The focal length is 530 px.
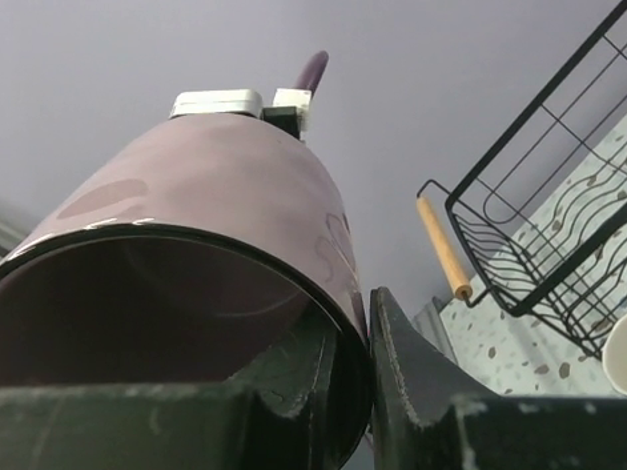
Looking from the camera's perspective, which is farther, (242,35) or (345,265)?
(242,35)

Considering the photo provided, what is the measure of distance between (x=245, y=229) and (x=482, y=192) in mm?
781

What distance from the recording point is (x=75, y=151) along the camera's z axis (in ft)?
2.72

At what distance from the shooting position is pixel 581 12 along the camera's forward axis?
71.8 centimetres

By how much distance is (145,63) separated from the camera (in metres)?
0.77

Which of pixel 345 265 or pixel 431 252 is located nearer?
pixel 345 265

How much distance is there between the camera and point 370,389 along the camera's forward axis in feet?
0.37

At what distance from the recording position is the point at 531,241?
74.4cm

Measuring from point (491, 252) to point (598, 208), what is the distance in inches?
7.92

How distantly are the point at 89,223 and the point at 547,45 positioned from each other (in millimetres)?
796

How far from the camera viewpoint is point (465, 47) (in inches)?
29.31

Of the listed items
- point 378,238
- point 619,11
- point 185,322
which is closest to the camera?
point 185,322

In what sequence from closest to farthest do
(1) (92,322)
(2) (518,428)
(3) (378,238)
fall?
(2) (518,428) → (1) (92,322) → (3) (378,238)

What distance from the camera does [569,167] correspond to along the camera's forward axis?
78.8 cm

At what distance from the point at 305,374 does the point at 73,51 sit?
2.666ft

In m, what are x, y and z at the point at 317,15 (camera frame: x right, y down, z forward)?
(0.006, -0.309, 0.735)

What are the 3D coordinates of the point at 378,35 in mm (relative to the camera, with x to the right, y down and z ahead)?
(94, -287, 743)

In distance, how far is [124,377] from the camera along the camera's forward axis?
0.493 ft

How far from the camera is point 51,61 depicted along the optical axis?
0.78 m

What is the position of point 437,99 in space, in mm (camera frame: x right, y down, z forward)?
(188, -205, 777)

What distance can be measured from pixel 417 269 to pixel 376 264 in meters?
0.07

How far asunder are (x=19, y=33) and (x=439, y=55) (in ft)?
1.95

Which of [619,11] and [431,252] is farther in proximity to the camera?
[431,252]
